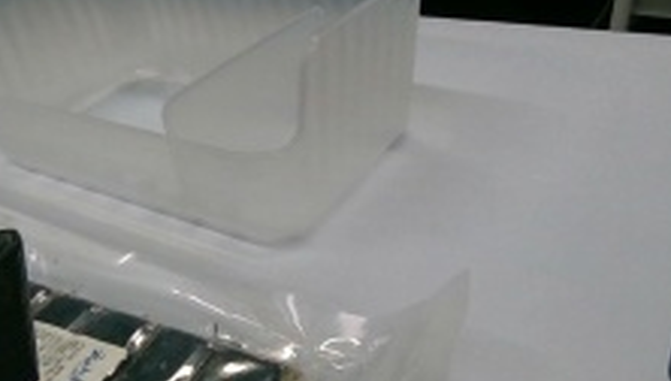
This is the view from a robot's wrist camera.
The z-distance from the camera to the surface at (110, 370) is 0.21m.
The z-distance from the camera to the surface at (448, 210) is 0.30m.
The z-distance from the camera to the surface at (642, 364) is 0.22m.
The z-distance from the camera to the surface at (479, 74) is 0.42m.
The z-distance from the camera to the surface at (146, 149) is 0.29m.
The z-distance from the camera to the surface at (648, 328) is 0.24m.
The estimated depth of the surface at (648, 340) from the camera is 0.23m.
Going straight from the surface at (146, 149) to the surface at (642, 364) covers 0.21m.
